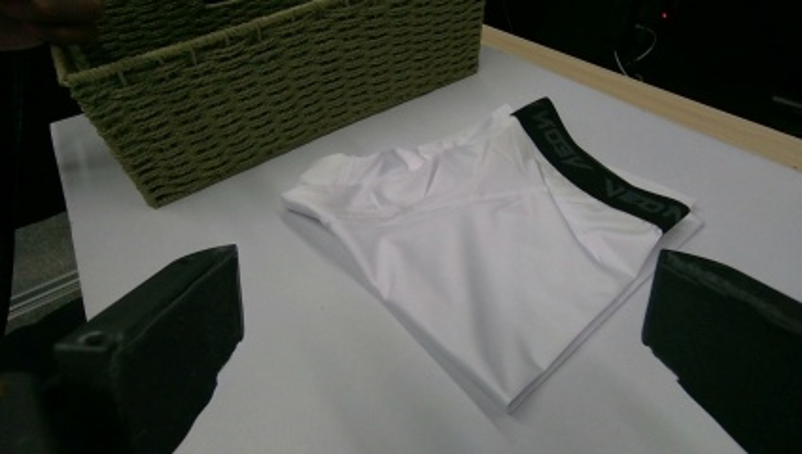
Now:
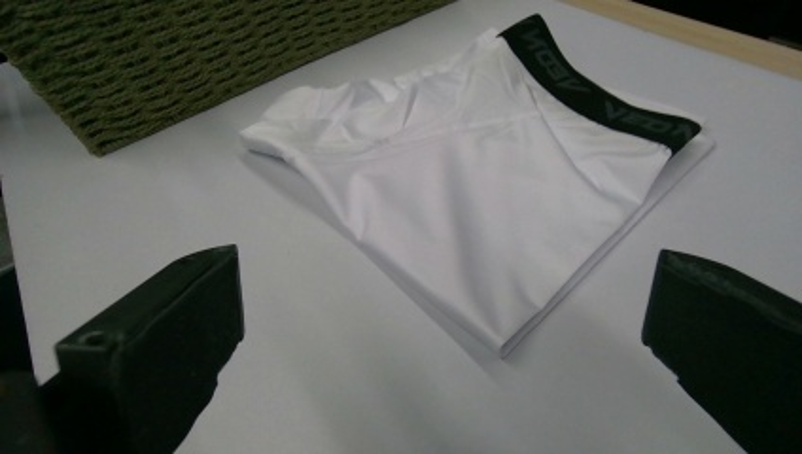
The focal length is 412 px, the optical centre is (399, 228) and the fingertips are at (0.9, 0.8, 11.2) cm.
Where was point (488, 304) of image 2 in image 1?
[498, 365]
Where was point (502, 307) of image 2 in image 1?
[510, 368]
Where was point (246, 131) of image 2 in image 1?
[288, 194]
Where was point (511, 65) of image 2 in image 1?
[522, 142]
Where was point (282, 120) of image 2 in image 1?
[319, 184]
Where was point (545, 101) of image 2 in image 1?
[552, 176]
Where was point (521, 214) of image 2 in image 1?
[528, 282]
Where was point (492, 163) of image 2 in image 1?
[504, 234]
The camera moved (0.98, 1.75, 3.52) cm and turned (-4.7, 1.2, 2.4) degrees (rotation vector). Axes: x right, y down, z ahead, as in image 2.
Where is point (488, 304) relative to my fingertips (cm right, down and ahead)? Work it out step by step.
In image 1: (498, 365)
Lens distortion: small
With the camera's turn undone = (498, 365) rotated by (4.7, -1.2, -2.4) degrees = (492, 324)
Parallax in y = 324 - 304 = 20 px
Pixels from centre = 324 - 228 = 96 px
Depth = (focal length × move down - pixels from centre × move ahead) / parallax = (412 × 1.75 - 96 × 3.52) / 20 = (721 - 337.92) / 20 = 383.08 / 20 = 19.2 cm
Right of the camera = (x - centre x) × depth / focal length = (488 - 399) × 19.2 / 412 = 4.1 cm
Down from the camera = (y - centre y) × depth / focal length = (304 - 228) × 19.2 / 412 = 3.5 cm
Offset = (right, down, depth) - fingertips = (4.1, 3.5, 19.2) - (0.9, 0.8, 11.2) = (3.2, 2.7, 8.0) cm
Between the fingers? no
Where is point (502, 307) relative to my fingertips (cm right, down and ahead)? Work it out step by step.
In image 1: (510, 368)
Lens distortion: small
With the camera's turn undone = (510, 368) rotated by (4.7, -1.2, -2.4) degrees = (503, 326)
Parallax in y = 326 - 307 = 19 px
Pixels from centre = 326 - 228 = 98 px
Depth = (focal length × move down - pixels from centre × move ahead) / parallax = (412 × 1.75 - 98 × 3.52) / 19 = (721 - 344.96) / 19 = 376.04 / 19 = 19.8 cm
Right of the camera = (x - centre x) × depth / focal length = (502 - 399) × 19.8 / 412 = 5.0 cm
Down from the camera = (y - centre y) × depth / focal length = (307 - 228) × 19.8 / 412 = 3.8 cm
Offset = (right, down, depth) - fingertips = (5.0, 3.8, 19.8) - (0.9, 0.8, 11.2) = (4.1, 3.0, 8.6) cm
Between the fingers? no
